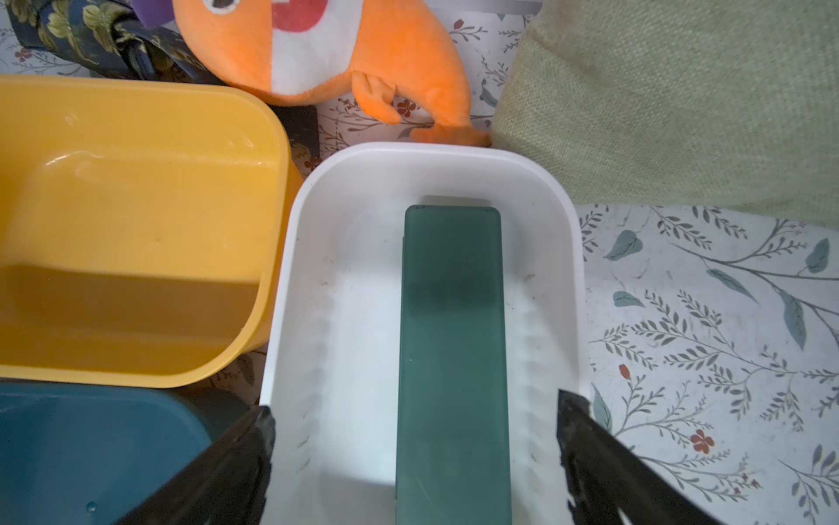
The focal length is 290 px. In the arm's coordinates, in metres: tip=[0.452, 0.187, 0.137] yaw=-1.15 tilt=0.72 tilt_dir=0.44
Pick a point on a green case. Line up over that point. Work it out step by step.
Green case: pixel (453, 341)
Spot straight below the gripper: (419, 385)
Error right in the picture ≈ 0.021 m
Error up in the picture ≈ 0.025 m
Picture right, in the arm's axes = (cos(yaw), sin(yaw)) = (cos(-1.15), sin(-1.15)) = (0.408, -0.913)
Picture up, in the arm's axes = (-sin(yaw), cos(yaw)) = (0.913, 0.408)
Move = error right · picture right + error up · picture up = 0.021 · (0.408, -0.913) + 0.025 · (0.913, 0.408) = (0.031, -0.009) m
Target = tip + move = (0.452, 0.187) + (0.031, -0.009) = (0.483, 0.178) m
Length of the move = √(0.031² + (-0.009)²) = 0.032 m
Lined up already (within 0.02 m)? 0.032 ≥ 0.02, so no
